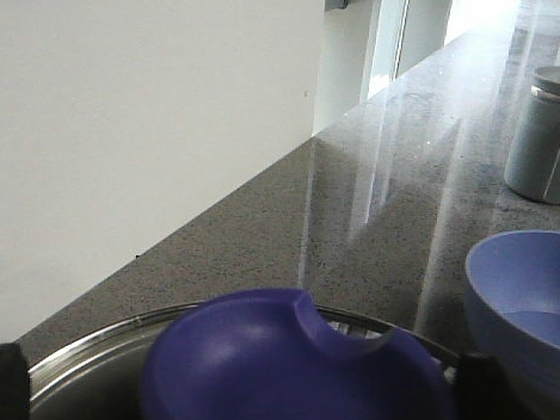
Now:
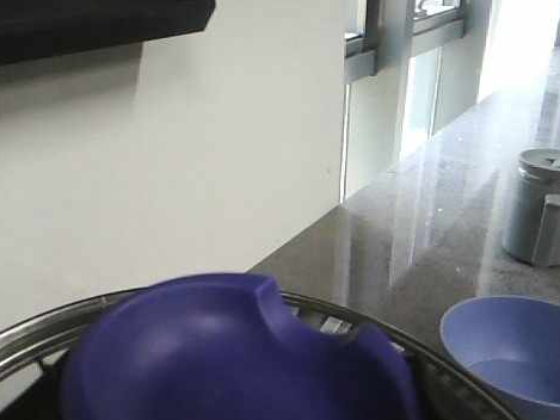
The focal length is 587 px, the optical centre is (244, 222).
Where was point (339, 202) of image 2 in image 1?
[313, 133]
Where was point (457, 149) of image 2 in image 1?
[440, 82]
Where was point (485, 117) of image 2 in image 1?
[465, 52]
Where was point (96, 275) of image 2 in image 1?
[4, 196]
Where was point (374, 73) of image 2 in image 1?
[343, 5]
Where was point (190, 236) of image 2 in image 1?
[137, 156]
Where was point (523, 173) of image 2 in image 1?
[537, 92]
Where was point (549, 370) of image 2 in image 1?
out of view
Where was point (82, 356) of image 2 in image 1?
on the gripper
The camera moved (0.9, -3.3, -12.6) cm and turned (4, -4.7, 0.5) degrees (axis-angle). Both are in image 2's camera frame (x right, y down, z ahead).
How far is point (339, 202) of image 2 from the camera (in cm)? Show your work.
Same point in image 1: (313, 133)
Lens distortion: small
Corrected for the turn = (313, 133) rotated by (-4, 4.7, -0.5) degrees = (361, 173)
Shift in y = 173 - 202 = -29 px
Pixels from centre = 173 - 222 = -49 px
Depth = (focal length * move down - pixels from centre * move ahead) / shift = (587 * (-3.3) - (-49) * (-12.6)) / (-29) = (-1937.1 - 617.4) / (-29) = -2554.5 / (-29) = 88.1 cm
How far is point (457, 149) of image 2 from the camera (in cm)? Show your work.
Same point in image 1: (440, 82)
Lens distortion: small
Corrected for the turn = (440, 82) rotated by (-4, 4.7, -0.5) degrees = (491, 119)
Shift in x = 491 - 457 = 34 px
Pixels from centre = 491 - 244 = 247 px
Depth = (focal length * move right - pixels from centre * move ahead) / shift = (587 * 0.9 - 247 * (-12.6)) / 34 = (528.3 - (-3112.2)) / 34 = 3640.5 / 34 = 107.1 cm
